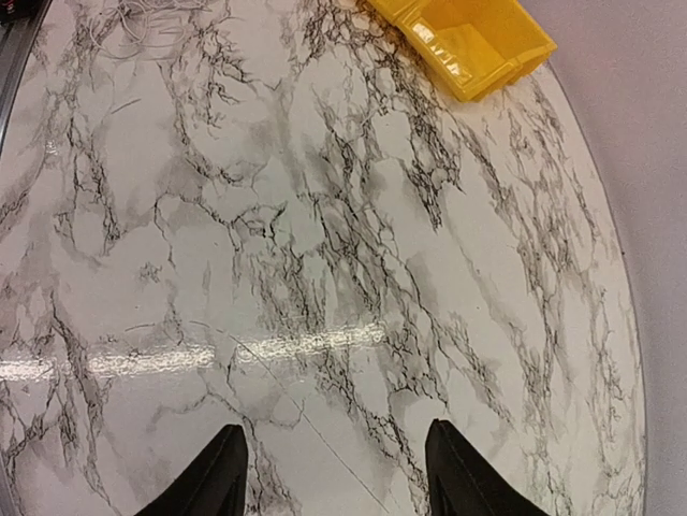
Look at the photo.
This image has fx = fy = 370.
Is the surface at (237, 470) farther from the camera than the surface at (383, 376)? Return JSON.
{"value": false}
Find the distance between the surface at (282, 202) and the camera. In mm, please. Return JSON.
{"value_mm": 285}
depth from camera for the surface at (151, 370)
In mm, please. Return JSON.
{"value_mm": 225}
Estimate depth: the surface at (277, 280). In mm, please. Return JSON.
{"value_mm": 268}
